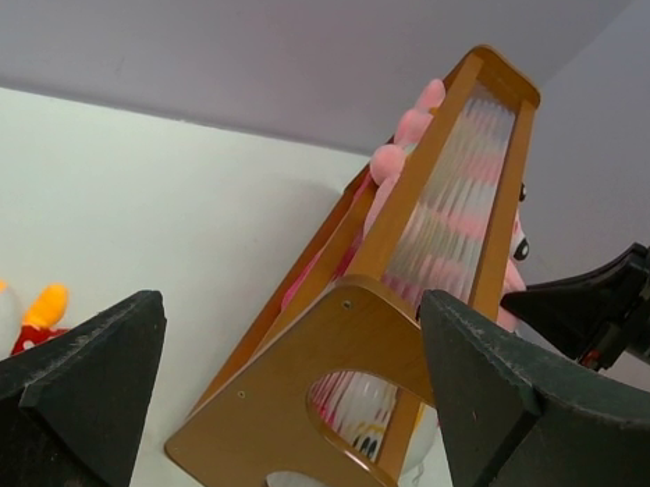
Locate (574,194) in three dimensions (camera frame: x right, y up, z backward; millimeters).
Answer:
(410, 82, -901)

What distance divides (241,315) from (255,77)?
327mm

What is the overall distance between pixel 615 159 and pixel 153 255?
0.704 m

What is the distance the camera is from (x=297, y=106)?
2.635 ft

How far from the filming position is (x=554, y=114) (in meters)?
0.933

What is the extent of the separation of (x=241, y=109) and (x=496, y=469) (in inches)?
28.81

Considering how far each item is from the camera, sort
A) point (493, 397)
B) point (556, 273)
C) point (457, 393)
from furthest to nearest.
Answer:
point (556, 273)
point (457, 393)
point (493, 397)

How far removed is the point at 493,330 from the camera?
0.361 ft

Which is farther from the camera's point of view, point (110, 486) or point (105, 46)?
point (105, 46)

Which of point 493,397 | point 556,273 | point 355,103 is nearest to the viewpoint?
point 493,397

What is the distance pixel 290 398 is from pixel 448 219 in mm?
179

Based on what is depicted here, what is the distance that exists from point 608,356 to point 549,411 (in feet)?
1.396

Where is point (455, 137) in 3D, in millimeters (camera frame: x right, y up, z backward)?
(125, 102, -524)

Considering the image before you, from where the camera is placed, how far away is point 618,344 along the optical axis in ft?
1.425

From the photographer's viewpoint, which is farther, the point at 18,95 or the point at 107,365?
the point at 18,95

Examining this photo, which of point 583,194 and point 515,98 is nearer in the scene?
point 515,98

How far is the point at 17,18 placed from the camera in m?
0.556

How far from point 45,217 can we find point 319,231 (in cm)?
34.9

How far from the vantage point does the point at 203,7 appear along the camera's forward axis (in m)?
0.618

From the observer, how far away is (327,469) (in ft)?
1.306

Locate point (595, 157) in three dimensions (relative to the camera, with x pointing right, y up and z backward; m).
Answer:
(0.432, 0.137, -0.875)

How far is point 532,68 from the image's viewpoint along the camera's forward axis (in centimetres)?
90.7

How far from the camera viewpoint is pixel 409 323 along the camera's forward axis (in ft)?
0.966
